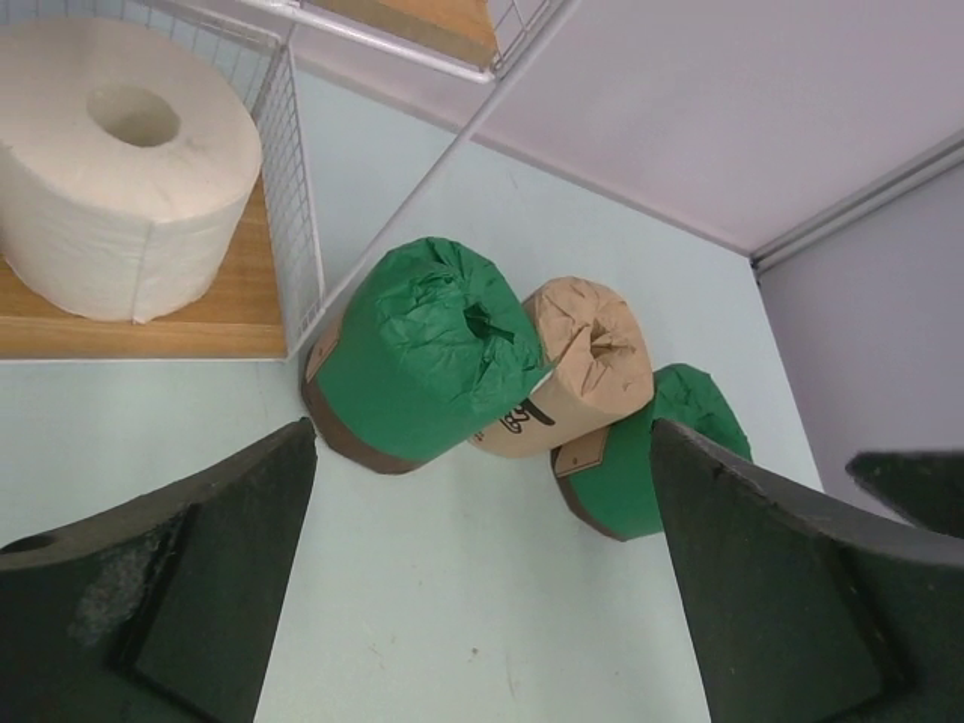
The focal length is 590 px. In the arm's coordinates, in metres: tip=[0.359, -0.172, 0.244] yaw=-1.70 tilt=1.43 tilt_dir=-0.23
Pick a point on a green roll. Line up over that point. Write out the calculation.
Green roll: pixel (433, 354)
Spot straight below the gripper: (243, 575)
Error right in the picture ≈ 0.046 m
Error up in the picture ≈ 0.094 m
Picture right, in the arm's axes = (cos(yaw), sin(yaw)) = (cos(-1.70), sin(-1.70)) = (-0.129, -0.992)
Picture up, in the arm's axes = (-sin(yaw), cos(yaw)) = (0.992, -0.129)
Move = error right × picture right + error up × picture up = 0.046 × (-0.129, -0.992) + 0.094 × (0.992, -0.129) = (0.087, -0.058) m
Goal = tip + move = (0.359, -0.172) + (0.087, -0.058) = (0.446, -0.230) m
Length of the move = √(0.087² + (-0.058)²) = 0.105 m
Already lined up (within 0.02 m)? 0.105 ≥ 0.02, so no
